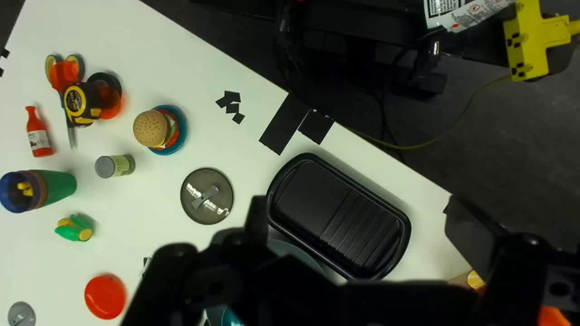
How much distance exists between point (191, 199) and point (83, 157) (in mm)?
269

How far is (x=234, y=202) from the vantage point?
0.651 meters

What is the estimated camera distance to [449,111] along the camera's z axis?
4.226 feet

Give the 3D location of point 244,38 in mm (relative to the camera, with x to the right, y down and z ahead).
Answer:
(-197, -535, 1415)

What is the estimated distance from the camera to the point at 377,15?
539 millimetres

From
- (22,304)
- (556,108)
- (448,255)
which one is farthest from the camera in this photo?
(556,108)

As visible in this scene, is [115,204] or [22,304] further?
[22,304]

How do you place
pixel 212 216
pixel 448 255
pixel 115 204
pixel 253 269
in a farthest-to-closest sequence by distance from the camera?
pixel 115 204 → pixel 212 216 → pixel 448 255 → pixel 253 269

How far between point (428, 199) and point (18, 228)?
0.891 meters

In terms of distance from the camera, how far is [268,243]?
621mm

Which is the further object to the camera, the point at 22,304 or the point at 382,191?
the point at 22,304

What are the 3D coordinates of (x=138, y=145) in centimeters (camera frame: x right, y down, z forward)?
(-31.4, -3.8, 68.6)

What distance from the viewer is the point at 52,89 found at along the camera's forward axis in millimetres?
722

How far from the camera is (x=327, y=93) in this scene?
4.507ft

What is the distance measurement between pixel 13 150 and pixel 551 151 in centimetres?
165.4

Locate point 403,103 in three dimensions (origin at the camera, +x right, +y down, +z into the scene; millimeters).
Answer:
(447, -240, 1319)

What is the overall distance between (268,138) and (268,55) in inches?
34.29

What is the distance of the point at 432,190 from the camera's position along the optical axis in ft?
1.883

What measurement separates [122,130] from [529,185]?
1.366 m

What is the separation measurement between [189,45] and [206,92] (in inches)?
3.89

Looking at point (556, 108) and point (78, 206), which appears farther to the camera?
point (556, 108)

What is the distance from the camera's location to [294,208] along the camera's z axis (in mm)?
620

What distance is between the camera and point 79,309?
0.741 metres
